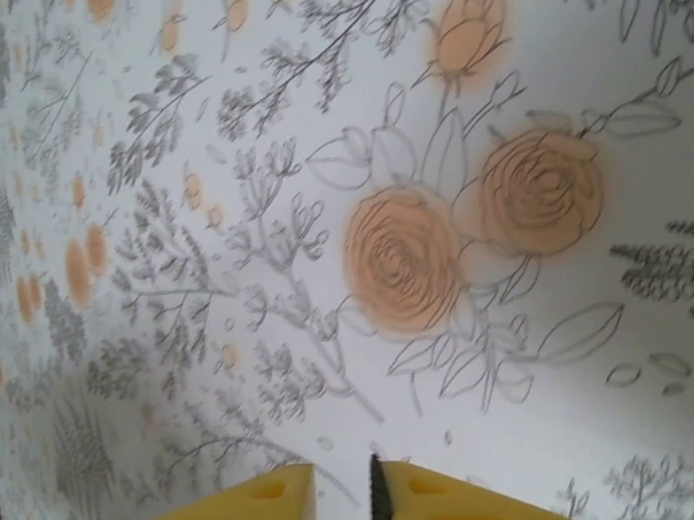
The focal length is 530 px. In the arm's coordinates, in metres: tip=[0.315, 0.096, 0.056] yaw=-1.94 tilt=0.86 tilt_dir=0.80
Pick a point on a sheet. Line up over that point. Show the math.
Sheet: pixel (278, 213)
Going straight down, the gripper lands at: (487, 414)
Offset right in the picture ~ -0.078 m
Offset up in the picture ~ 0.048 m
Picture right, in the arm's axes = (cos(yaw), sin(yaw)) = (cos(-1.94), sin(-1.94)) = (-0.361, -0.933)
Picture up, in the arm's axes = (-sin(yaw), cos(yaw)) = (0.933, -0.361)
Move = offset right * picture right + offset up * picture up = -0.078 * (-0.361, -0.933) + 0.048 * (0.933, -0.361) = (0.073, 0.055) m
New position = tip + move = (0.315, 0.096) + (0.073, 0.055) = (0.388, 0.151) m
Distance to move = sqrt(0.073**2 + 0.055**2) = 0.091 m
Already lined up (within 0.02 m)? 0.091 >= 0.02, so no
